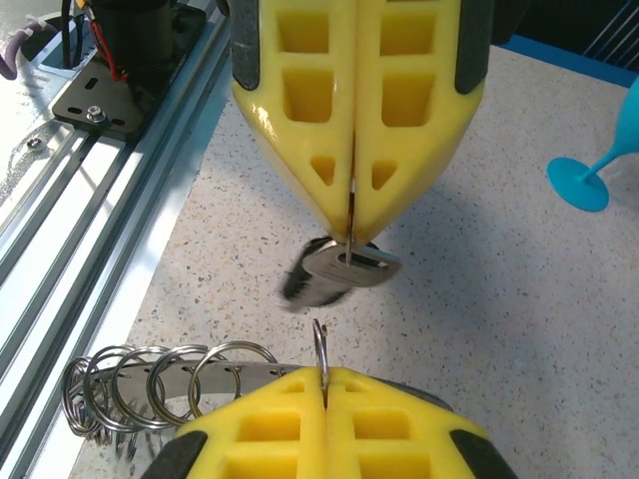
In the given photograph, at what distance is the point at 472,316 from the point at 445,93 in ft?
0.887

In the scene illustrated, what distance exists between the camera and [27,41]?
356mm

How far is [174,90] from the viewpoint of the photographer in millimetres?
368

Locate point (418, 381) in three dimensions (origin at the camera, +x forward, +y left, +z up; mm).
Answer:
(276, -69, -98)

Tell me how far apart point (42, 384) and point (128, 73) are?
0.857ft

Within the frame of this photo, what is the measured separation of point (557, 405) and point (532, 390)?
21 millimetres

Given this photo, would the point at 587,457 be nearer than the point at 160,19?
Yes

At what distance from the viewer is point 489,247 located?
355mm

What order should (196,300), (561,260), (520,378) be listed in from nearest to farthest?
1. (196,300)
2. (520,378)
3. (561,260)

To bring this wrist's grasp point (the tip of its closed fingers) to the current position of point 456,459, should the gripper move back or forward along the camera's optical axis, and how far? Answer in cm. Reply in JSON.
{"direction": "back", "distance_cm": 3.8}

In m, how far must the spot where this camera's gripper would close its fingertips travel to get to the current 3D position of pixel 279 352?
0.178

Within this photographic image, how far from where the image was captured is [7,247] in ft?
0.852

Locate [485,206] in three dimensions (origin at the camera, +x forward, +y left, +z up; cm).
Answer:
(38.1, -16.1, 3.7)

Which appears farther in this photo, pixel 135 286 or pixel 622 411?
pixel 622 411

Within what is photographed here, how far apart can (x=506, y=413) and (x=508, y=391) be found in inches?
0.64

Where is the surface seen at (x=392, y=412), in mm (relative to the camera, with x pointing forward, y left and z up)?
(71, -13, -31)

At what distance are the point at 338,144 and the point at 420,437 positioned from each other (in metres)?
0.056

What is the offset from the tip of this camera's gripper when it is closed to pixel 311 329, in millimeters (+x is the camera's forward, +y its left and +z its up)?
(185, 8, -27)

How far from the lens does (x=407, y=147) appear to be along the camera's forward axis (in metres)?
0.079

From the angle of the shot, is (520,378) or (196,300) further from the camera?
(520,378)

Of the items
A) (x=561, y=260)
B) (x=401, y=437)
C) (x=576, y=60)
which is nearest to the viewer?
(x=401, y=437)

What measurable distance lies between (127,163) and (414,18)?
0.298m

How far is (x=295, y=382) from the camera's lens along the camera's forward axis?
0.269 ft

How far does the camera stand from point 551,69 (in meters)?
0.555

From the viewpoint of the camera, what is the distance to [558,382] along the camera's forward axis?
30.0 centimetres

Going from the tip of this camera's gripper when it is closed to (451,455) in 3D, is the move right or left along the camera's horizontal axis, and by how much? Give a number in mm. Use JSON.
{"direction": "right", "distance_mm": 18}

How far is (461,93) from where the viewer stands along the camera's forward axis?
7.6cm
